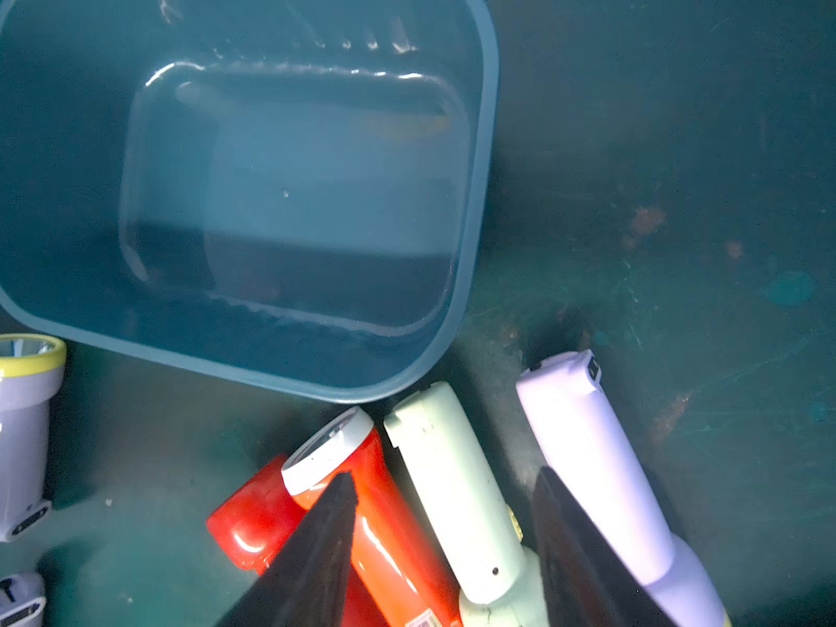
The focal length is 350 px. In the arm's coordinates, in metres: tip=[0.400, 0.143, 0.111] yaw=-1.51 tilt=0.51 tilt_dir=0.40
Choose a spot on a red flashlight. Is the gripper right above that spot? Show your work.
Red flashlight: pixel (401, 569)
Going straight down, the gripper lands at: (475, 406)
Error right in the image ~ -0.034 m
Error up in the image ~ -0.071 m
Image right, in the arm's axes = (cos(yaw), sin(yaw)) = (cos(-1.51), sin(-1.51)) = (0.061, -0.998)
Image up, in the arm's axes = (-sin(yaw), cos(yaw)) = (0.998, 0.061)
Move = error right * image right + error up * image up = -0.034 * (0.061, -0.998) + (-0.071) * (0.998, 0.061) = (-0.073, 0.030) m
Target = tip + move = (0.400, 0.143) + (-0.073, 0.030) = (0.327, 0.173) m
Length of the move = sqrt((-0.073)**2 + 0.030**2) = 0.079 m
Lined up (within 0.02 m)? 0.079 >= 0.02, so no
